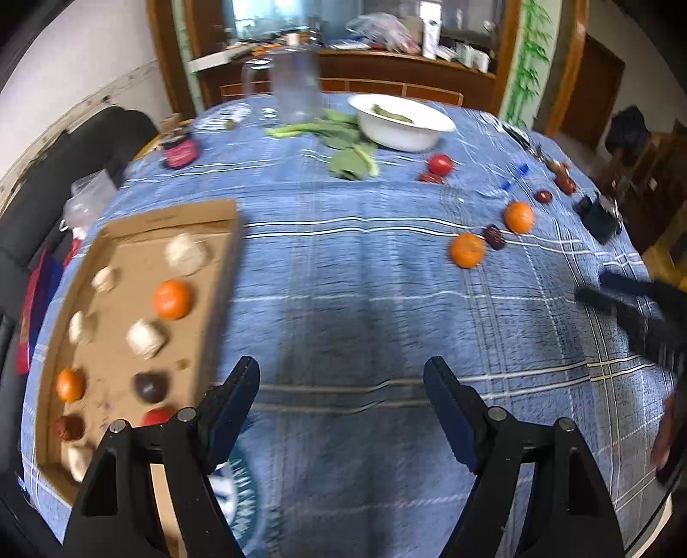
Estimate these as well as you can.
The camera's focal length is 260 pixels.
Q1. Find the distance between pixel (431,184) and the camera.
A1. 271 millimeters.

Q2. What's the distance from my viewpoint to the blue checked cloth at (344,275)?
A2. 214 millimeters.

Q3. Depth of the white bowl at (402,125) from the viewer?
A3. 270 millimeters.

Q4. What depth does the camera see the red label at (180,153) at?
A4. 314 millimeters.

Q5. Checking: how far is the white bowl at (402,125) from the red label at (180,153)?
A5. 327 millimeters.

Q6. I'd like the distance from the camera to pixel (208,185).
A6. 295 millimeters.

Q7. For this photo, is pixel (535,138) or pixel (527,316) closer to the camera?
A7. Pixel (527,316).

